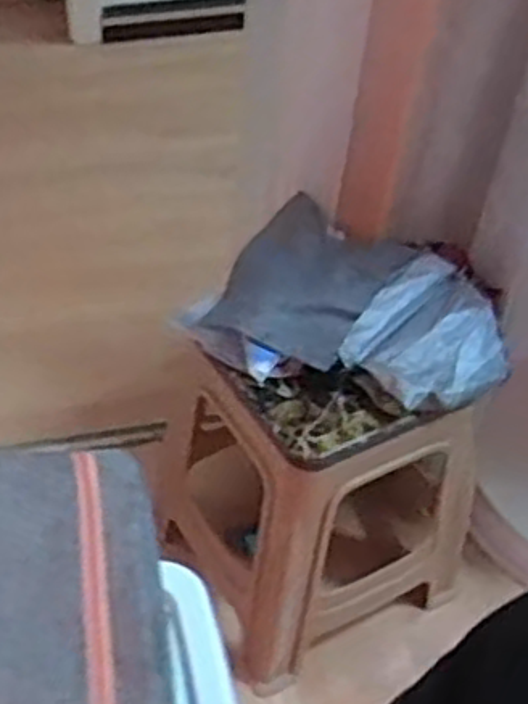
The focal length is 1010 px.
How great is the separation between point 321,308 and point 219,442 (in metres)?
0.423

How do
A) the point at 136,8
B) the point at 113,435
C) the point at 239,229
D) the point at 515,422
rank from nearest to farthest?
the point at 515,422, the point at 113,435, the point at 239,229, the point at 136,8

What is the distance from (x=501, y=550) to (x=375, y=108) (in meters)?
0.699

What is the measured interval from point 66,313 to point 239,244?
0.382 meters

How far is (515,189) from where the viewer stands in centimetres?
121.6

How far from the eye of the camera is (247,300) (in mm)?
1228

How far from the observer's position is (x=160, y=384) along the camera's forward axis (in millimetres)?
1827

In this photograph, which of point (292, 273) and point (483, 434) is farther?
point (483, 434)

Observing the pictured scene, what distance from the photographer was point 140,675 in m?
0.677

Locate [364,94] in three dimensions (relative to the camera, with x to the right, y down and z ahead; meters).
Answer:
(0.133, -0.344, 1.427)

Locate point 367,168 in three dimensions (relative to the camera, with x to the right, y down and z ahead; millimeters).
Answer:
(149, -264, 1528)

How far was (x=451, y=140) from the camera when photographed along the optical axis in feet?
4.276

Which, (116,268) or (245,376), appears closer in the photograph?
(245,376)

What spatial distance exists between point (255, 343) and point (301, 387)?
77mm

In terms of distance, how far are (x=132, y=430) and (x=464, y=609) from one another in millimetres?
636

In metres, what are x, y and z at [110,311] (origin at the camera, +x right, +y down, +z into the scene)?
(-0.316, -0.083, 2.074)

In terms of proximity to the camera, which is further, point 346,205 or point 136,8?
point 136,8

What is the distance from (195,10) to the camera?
8.545ft

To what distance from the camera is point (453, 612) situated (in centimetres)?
153.3

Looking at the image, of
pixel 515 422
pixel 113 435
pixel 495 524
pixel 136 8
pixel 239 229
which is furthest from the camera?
pixel 136 8

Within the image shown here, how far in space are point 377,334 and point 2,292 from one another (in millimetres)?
1066

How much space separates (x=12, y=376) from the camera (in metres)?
1.936

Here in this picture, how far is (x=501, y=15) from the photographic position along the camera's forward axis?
109.2 centimetres
